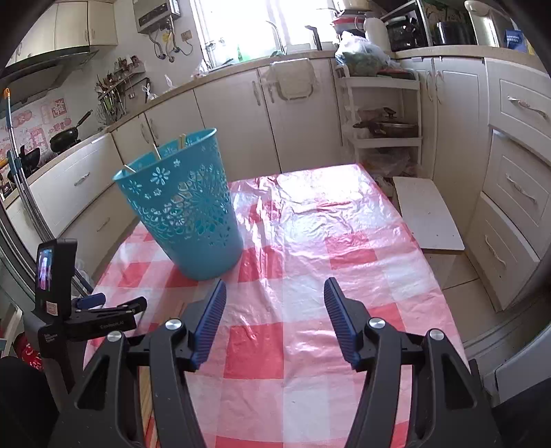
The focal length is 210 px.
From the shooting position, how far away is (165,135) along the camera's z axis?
1.07 meters

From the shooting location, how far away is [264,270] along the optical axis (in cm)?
24.8

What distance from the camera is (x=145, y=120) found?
1000 millimetres

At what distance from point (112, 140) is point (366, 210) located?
1.59 meters

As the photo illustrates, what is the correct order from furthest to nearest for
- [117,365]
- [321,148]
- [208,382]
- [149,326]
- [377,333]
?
[321,148] → [149,326] → [208,382] → [377,333] → [117,365]

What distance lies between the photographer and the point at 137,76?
1152mm

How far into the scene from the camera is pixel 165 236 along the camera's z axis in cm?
20.2

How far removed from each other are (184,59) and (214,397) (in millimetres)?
1921

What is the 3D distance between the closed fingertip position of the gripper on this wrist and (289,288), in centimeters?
9.4

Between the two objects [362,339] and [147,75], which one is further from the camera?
[147,75]

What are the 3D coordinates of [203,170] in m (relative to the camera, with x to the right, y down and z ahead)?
(-0.067, -0.057, 0.184)

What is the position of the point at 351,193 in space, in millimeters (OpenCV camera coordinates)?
(126, -62, 332)

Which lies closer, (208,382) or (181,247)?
(208,382)

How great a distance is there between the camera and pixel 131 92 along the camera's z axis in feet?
3.86

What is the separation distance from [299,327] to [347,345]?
111 millimetres

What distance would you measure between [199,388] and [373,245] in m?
0.24

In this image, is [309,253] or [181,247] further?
[309,253]

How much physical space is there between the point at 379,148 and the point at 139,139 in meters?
1.43

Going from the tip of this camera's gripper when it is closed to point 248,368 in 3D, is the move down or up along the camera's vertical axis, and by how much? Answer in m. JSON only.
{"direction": "down", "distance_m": 0.083}

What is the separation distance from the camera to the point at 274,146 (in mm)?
1110

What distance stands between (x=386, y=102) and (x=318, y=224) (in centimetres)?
101.1

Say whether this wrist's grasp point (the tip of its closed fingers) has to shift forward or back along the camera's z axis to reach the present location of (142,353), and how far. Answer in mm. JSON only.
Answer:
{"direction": "back", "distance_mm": 68}

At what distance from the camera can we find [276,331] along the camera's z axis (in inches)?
7.11

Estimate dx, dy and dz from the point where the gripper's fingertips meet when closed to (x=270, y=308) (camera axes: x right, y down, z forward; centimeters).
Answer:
(-0.6, 4.2, 7.4)

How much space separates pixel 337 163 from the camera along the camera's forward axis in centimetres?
114.1

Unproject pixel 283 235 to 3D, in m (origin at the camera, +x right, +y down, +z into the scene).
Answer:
(0.011, 0.007, 0.290)

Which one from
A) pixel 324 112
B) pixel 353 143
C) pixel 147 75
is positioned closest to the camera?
pixel 353 143
